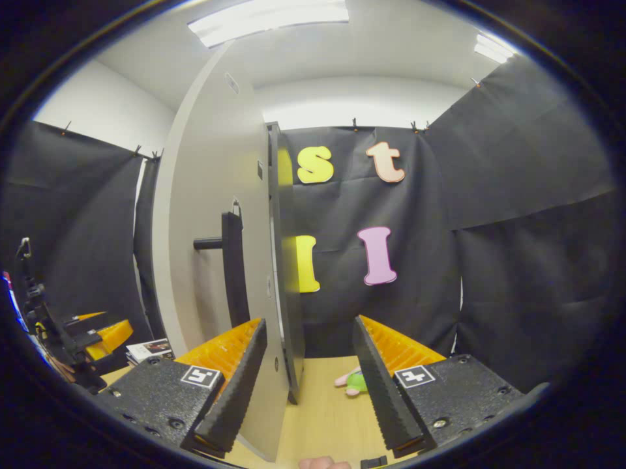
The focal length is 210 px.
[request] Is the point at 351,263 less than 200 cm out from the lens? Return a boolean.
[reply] true
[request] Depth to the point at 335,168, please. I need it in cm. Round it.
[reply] 102 cm
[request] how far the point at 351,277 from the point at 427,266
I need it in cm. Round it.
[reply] 38 cm
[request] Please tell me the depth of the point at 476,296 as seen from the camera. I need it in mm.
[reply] 709 mm
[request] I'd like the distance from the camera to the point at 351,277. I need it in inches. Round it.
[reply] 37 in
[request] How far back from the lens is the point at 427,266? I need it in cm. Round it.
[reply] 88 cm
